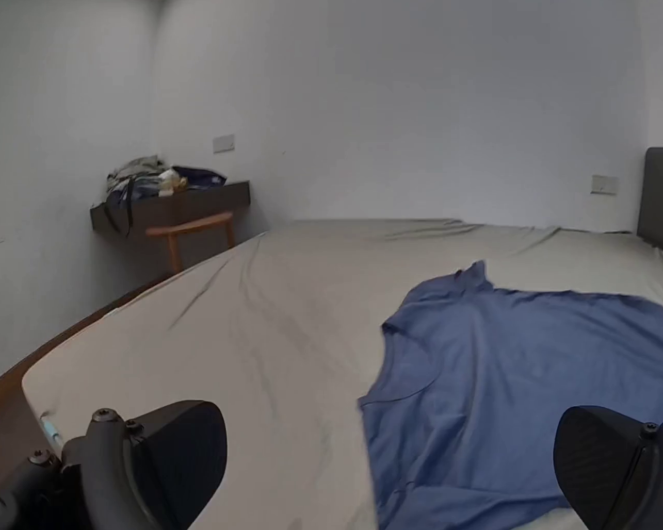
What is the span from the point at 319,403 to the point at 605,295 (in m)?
0.720

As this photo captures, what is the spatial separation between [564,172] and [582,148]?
0.573ft

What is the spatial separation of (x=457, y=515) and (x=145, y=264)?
226.5cm

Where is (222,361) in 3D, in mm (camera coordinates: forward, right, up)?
(486, -197, -166)

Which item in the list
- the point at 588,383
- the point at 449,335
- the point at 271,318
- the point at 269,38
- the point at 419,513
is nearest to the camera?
the point at 419,513

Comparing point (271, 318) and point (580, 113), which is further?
point (580, 113)

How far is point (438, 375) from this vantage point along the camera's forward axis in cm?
39.9

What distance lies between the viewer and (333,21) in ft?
4.089

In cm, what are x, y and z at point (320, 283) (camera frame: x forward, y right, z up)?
(78.1, -2.9, -5.0)

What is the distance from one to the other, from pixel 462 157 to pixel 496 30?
72.6 cm

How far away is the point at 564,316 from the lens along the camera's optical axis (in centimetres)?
48.0

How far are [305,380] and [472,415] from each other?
244mm

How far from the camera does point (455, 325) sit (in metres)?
0.513

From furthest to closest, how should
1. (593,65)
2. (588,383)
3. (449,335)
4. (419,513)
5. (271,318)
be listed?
(593,65)
(271,318)
(449,335)
(588,383)
(419,513)

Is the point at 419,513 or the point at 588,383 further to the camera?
the point at 588,383

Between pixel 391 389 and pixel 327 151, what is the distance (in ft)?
4.482

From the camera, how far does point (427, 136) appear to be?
4.264 ft

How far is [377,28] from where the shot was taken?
1.187 m

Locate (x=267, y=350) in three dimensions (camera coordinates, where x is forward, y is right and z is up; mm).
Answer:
(510, -118, -151)

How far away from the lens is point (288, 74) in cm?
143.0

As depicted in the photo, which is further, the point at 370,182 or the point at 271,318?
the point at 370,182

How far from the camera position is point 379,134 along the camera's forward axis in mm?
1380

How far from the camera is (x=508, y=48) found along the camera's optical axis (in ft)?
3.259
